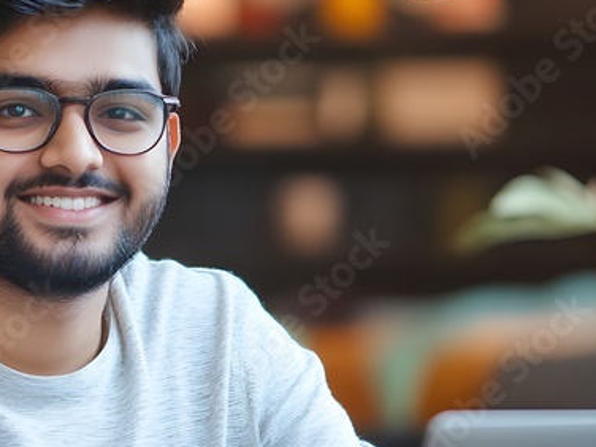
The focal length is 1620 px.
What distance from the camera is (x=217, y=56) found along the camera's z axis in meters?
5.52

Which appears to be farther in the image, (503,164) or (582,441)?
(503,164)

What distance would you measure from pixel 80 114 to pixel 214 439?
0.34m

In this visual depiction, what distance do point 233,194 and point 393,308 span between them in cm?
68

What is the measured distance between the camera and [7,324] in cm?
151

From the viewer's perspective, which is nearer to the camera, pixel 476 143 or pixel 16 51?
pixel 16 51

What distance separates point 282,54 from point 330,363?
1.06 metres

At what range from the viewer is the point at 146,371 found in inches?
61.6

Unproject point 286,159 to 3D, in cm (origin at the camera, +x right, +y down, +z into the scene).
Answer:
(-4, -22, 561)

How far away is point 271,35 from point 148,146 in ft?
13.3

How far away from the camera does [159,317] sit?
162cm

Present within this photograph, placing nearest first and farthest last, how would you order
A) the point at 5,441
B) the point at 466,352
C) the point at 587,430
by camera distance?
the point at 587,430 < the point at 5,441 < the point at 466,352

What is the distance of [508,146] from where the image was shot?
5711 mm

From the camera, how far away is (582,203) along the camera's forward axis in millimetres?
2880

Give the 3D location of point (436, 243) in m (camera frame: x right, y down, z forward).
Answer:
(0.47, 0.07, 5.65)

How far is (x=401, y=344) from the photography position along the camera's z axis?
5526 millimetres

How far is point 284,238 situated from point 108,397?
4.12m

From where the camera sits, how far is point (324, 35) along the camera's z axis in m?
5.59

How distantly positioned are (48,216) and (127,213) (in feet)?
0.27

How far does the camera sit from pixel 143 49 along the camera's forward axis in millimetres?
1532

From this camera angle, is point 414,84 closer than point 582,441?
No

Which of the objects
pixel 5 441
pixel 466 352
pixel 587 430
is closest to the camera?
pixel 587 430

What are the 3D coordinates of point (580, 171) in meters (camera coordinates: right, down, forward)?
(0.97, -0.18, 5.76)
